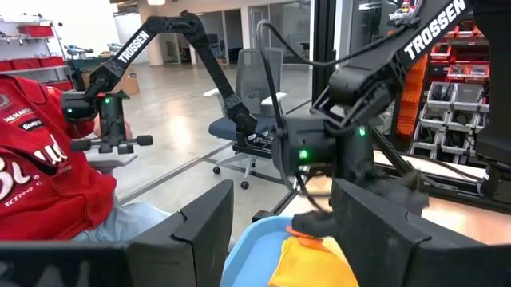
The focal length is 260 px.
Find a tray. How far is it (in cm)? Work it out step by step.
Pixel: (254, 256)
Edge pixels: (236, 244), (278, 261)
Size in the image = sqrt((278 - 236)**2 + (261 - 244)**2) = 45 px
True size ~ 7.4 cm
Distance from the camera = focal length * true size / size in the image = 260 * 7.4 / 45 = 42.8 cm
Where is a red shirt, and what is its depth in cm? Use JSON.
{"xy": [37, 191], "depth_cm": 57.5}
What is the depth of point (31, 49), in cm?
519.7
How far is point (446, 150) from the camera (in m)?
1.847
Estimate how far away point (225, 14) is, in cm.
538.6
